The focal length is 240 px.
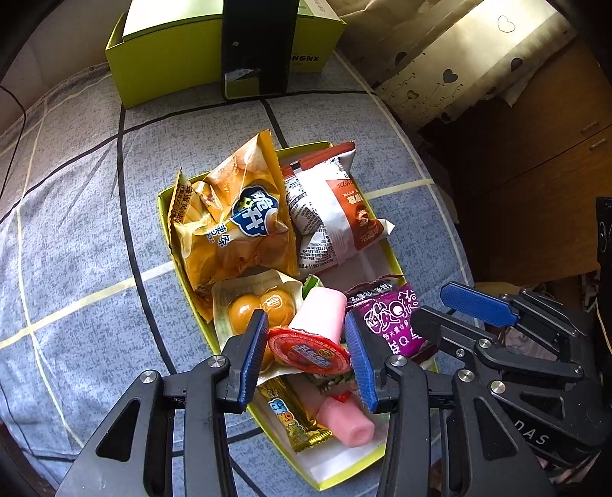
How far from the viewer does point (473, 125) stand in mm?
533

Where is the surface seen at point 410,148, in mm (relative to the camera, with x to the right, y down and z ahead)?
(143, -145, 269)

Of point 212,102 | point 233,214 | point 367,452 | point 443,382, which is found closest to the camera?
point 443,382

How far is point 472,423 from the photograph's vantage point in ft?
0.138

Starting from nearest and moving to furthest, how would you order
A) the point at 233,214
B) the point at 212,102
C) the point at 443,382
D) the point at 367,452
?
the point at 443,382 < the point at 233,214 < the point at 367,452 < the point at 212,102

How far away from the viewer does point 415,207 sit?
9.59 inches

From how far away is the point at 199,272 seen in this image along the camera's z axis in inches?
5.20

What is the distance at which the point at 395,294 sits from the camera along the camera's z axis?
0.148m

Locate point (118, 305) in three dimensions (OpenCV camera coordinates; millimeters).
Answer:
(-153, 40, 146)

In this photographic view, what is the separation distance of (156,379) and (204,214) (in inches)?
4.36

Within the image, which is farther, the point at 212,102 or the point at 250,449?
the point at 212,102

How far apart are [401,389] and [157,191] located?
22.0 cm

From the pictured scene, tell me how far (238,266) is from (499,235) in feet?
2.839

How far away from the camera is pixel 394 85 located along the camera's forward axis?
0.512 meters

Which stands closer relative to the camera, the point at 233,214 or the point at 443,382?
the point at 443,382

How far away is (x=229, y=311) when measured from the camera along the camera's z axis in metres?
0.144

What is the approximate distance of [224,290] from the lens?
5.84 inches

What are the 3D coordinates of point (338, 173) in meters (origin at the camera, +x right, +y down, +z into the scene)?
(0.024, -0.058, 0.155)

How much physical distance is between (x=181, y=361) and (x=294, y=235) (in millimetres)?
133

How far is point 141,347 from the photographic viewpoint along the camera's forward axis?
5.75 inches

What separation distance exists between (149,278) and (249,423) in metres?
0.146

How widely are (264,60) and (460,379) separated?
294 mm
